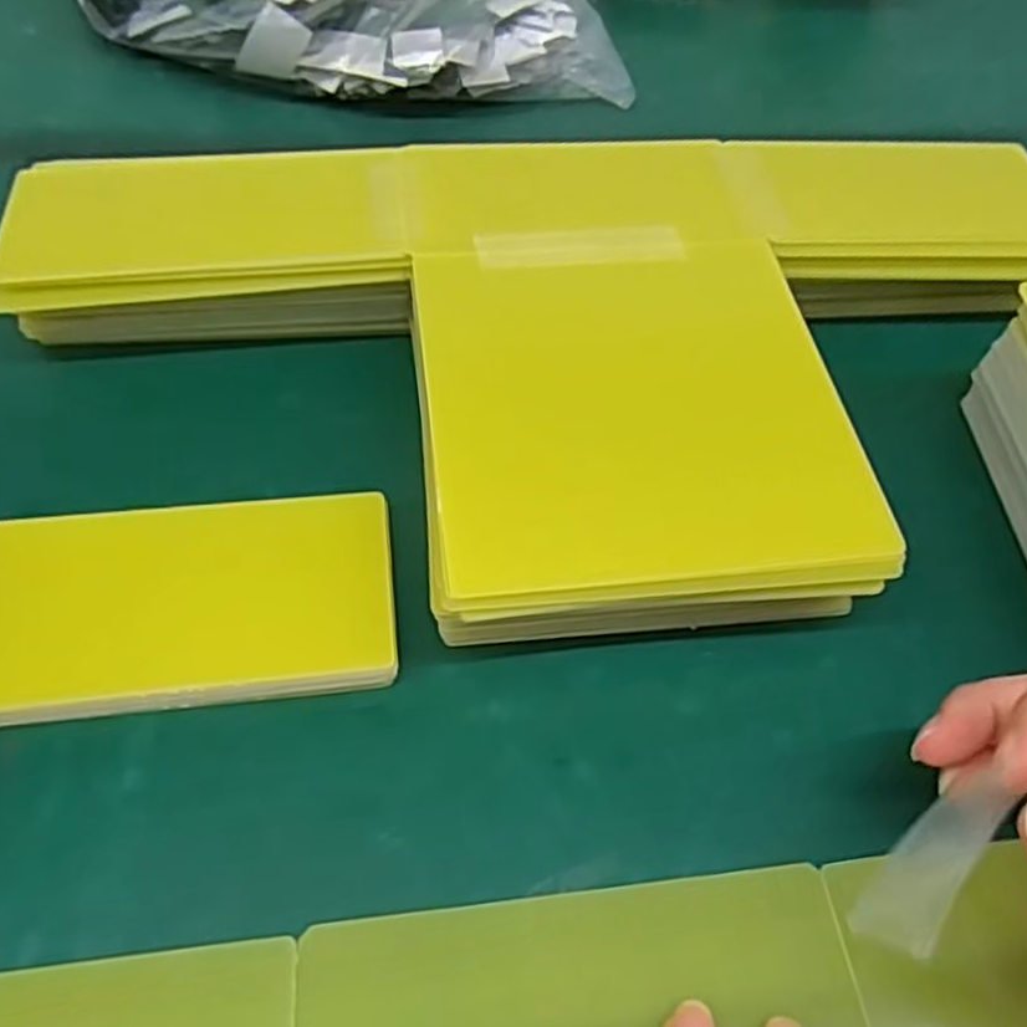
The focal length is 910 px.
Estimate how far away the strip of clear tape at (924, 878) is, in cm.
20.6
